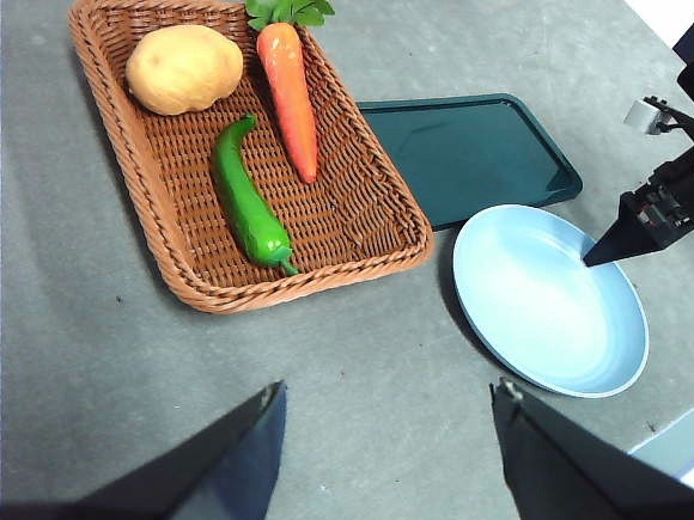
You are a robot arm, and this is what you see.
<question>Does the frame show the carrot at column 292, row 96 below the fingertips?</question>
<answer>No.</answer>
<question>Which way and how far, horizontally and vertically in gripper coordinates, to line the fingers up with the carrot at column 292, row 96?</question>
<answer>Left: 0.083 m, up: 0.062 m.</answer>
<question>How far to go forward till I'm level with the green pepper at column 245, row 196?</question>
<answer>0.284 m.</answer>
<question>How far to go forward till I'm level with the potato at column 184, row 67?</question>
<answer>0.335 m.</answer>
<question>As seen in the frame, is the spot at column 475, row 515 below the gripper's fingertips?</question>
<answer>Yes.</answer>
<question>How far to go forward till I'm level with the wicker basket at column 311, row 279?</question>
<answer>0.222 m.</answer>
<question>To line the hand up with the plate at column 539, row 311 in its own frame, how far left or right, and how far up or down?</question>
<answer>Right: 0.134 m, down: 0.124 m.</answer>
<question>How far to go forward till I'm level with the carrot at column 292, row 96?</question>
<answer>0.373 m.</answer>
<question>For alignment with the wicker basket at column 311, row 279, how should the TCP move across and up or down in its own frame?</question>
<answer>Left: 0.052 m, down: 0.046 m.</answer>
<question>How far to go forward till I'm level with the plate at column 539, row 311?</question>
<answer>0.354 m.</answer>
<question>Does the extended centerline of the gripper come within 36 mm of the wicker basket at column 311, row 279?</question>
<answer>no</answer>
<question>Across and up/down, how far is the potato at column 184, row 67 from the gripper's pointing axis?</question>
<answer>Left: 0.156 m, up: 0.082 m.</answer>
